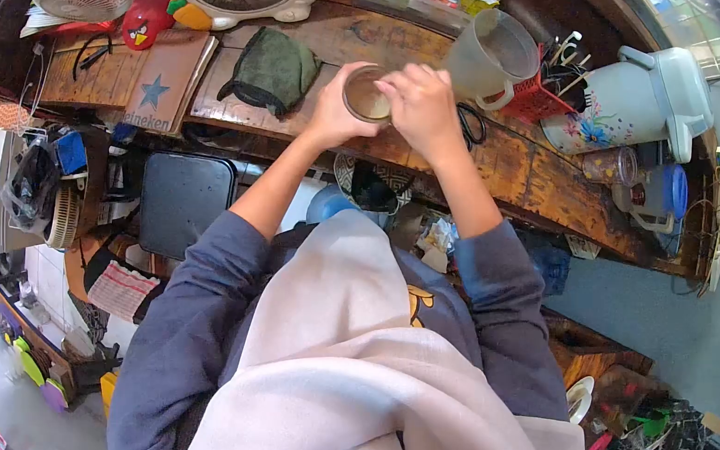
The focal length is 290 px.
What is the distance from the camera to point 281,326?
7.88 inches

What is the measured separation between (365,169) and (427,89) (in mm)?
481

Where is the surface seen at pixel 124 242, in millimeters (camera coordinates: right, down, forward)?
(-919, 69, 837)

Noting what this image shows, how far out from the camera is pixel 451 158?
11.22 inches

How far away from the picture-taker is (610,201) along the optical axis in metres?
0.560

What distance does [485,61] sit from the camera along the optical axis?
39.6cm

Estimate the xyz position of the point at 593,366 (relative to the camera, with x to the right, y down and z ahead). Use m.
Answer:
(0.767, 0.459, 0.606)

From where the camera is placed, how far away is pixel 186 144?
0.834m

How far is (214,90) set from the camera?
0.421 meters

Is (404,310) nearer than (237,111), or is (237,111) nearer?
(404,310)

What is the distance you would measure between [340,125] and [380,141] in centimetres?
13.2

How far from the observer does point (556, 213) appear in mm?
536

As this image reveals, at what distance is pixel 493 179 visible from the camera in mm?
510

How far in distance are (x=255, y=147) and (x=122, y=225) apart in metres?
0.603

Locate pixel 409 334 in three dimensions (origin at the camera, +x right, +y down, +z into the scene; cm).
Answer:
(3.4, 7.4, 18.2)

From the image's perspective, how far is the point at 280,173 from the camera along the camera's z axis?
1.123ft

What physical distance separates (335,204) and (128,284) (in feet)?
2.640

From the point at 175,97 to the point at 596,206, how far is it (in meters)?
0.966

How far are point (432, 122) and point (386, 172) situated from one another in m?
0.472
